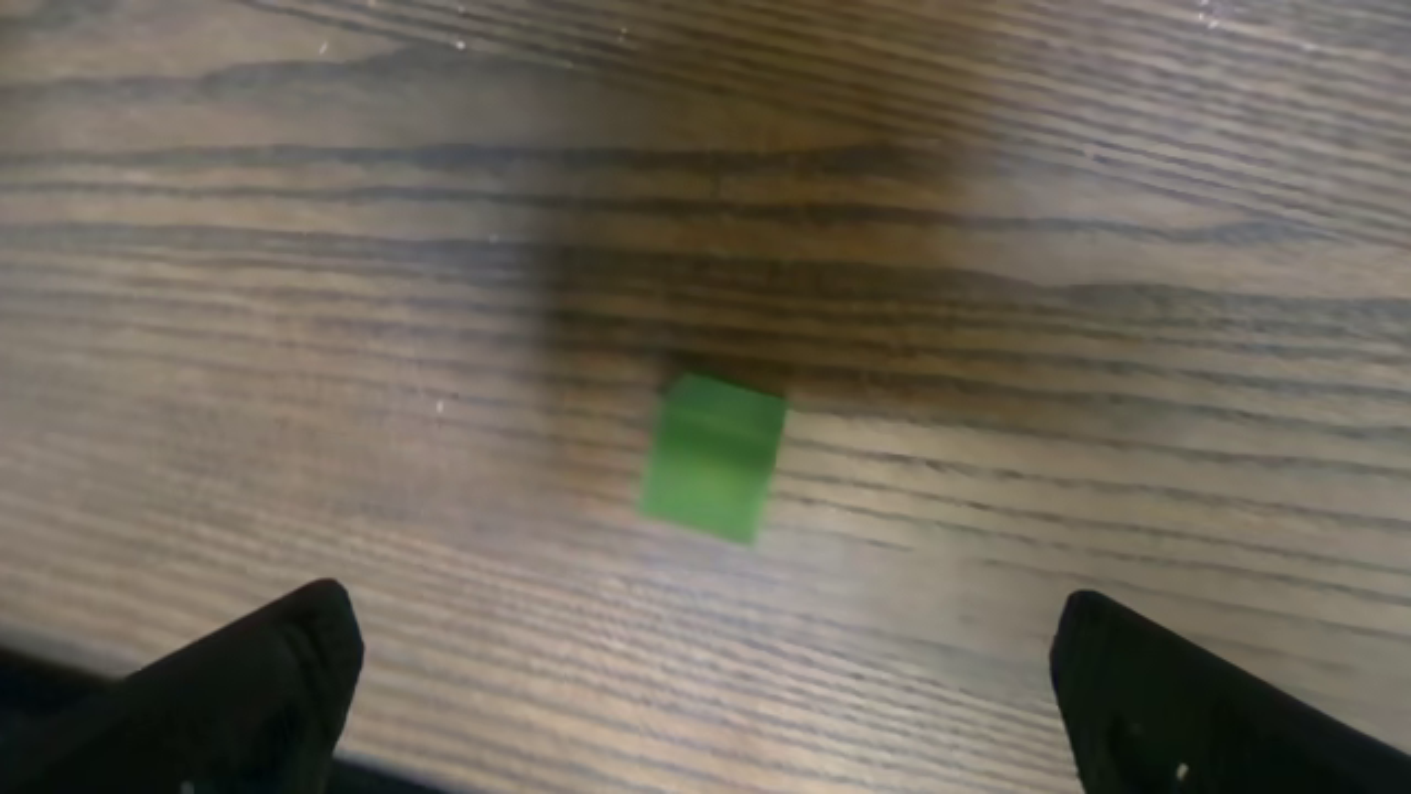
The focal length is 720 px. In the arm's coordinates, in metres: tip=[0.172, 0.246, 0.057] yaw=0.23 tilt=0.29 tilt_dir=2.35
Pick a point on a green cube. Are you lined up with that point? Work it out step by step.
Green cube: at (715, 459)
Spot straight below the gripper: (745, 495)
Error right in the image ≈ -0.006 m
Error up in the image ≈ 0.006 m
Image right, in the arm's axes = (cos(yaw), sin(yaw)) = (cos(0.23), sin(0.23)) = (0.974, 0.228)
Image up, in the arm's axes = (-sin(yaw), cos(yaw)) = (-0.228, 0.974)
Move = error right × image right + error up × image up = -0.006 × (0.974, 0.228) + 0.006 × (-0.228, 0.974) = (-0.007, 0.004) m
New position = tip + move = (0.172, 0.246) + (-0.007, 0.004) = (0.165, 0.250) m
Distance to move = √((-0.007)² + 0.004²) = 0.008 m
Lined up (within 0.02 m)? 0.008 < 0.02, so yes
